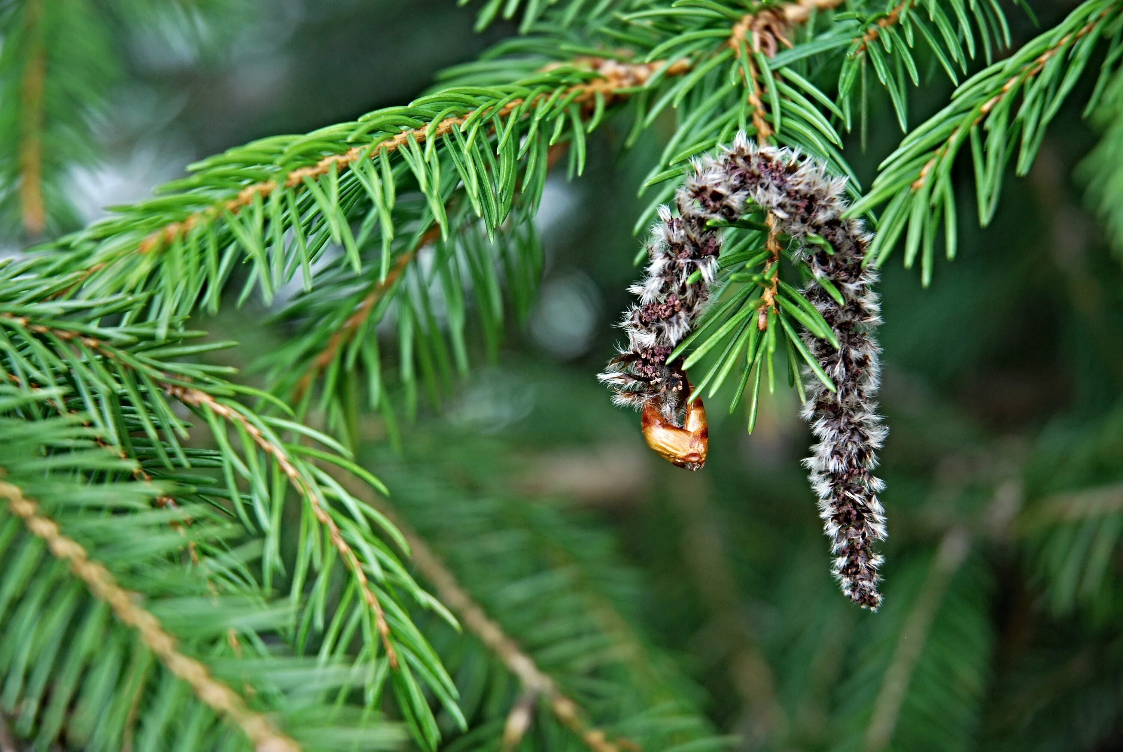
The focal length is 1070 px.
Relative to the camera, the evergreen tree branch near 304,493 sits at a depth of 16 cm.
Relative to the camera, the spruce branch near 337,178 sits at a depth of 16 cm.
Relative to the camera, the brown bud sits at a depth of 15 cm.
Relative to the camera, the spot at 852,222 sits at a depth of 15 cm.
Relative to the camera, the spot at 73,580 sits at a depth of 13 cm.
